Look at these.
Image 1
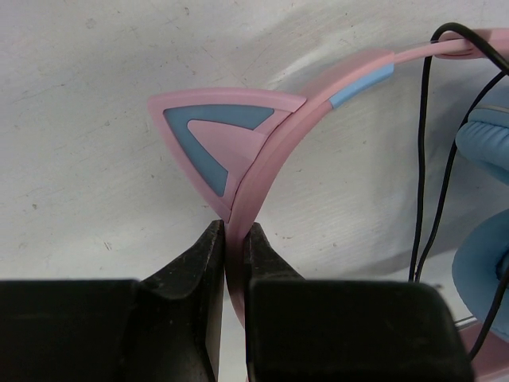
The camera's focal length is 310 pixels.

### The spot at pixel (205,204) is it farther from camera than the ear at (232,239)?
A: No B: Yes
B: Yes

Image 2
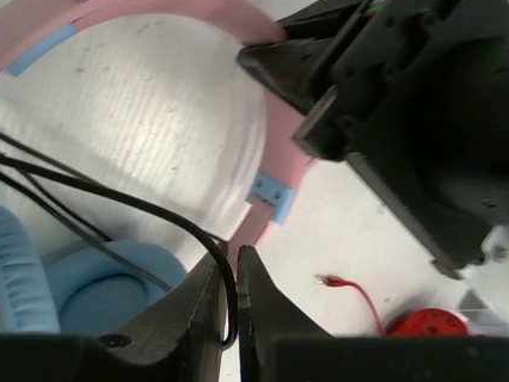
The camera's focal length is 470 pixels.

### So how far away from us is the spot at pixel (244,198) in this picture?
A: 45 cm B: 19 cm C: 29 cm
C: 29 cm

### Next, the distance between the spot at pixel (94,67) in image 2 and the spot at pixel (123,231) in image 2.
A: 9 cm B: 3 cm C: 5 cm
A: 9 cm

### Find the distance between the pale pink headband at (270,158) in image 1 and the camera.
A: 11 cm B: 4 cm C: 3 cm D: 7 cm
A: 11 cm

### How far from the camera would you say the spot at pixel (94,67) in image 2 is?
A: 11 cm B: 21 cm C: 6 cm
B: 21 cm

